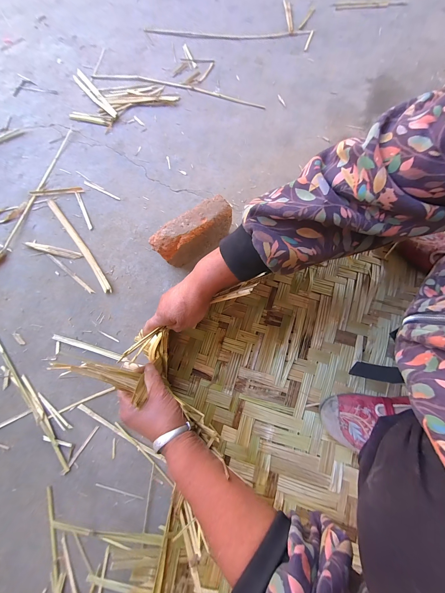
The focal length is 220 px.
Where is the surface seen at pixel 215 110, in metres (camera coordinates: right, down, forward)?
(-0.018, -0.494, 0.590)

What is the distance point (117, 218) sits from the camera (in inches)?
20.43

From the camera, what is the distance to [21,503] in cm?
39.0

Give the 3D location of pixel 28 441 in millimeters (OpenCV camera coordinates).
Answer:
(-364, 271, 416)

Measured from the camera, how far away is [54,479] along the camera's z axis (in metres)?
0.399

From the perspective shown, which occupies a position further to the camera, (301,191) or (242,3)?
(242,3)

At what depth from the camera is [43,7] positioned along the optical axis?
66.3 cm

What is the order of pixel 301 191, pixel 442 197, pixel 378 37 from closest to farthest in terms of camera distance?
pixel 442 197 → pixel 301 191 → pixel 378 37

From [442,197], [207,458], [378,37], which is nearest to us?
[442,197]

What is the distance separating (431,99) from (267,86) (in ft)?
1.910

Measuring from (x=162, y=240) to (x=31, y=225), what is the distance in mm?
356

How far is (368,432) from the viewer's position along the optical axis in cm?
38.9

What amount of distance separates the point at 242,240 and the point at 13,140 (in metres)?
0.694

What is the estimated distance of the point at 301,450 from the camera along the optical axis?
1.357 feet

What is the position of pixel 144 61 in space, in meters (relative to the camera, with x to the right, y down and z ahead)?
(-0.219, -0.662, 0.628)

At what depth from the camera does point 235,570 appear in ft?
0.690

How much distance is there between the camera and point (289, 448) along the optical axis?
41.4 centimetres

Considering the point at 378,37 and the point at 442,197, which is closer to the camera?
the point at 442,197

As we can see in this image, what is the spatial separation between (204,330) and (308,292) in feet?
0.777

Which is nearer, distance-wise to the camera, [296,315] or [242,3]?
[296,315]

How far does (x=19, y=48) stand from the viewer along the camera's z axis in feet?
2.080

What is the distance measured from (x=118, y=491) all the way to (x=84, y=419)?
13.9 centimetres

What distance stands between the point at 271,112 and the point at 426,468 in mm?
744
